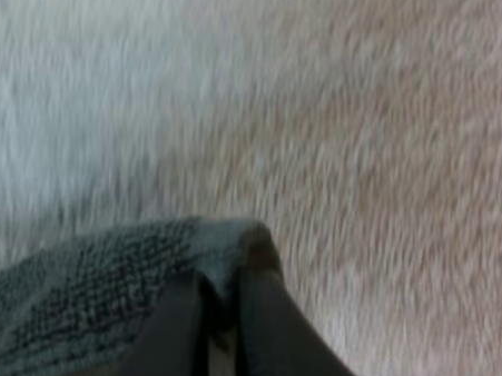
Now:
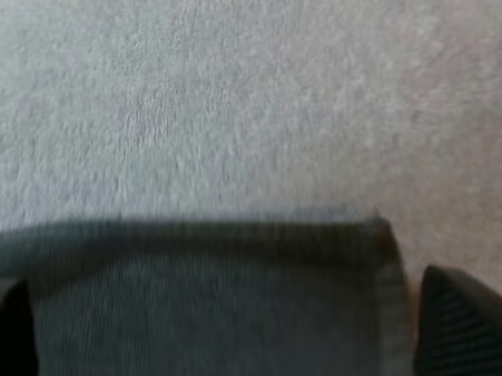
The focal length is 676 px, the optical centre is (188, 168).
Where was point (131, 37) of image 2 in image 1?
out of view
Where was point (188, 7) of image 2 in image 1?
out of view
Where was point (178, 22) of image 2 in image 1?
out of view
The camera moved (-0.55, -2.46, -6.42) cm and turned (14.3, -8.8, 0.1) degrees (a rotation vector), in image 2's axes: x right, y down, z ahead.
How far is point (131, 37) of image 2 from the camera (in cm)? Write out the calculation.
In image 1: out of view, so can't triangulate
Depth ≈ 35.5 cm
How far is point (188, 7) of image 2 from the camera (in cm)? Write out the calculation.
In image 1: out of view, so can't triangulate
Depth ≈ 35.0 cm
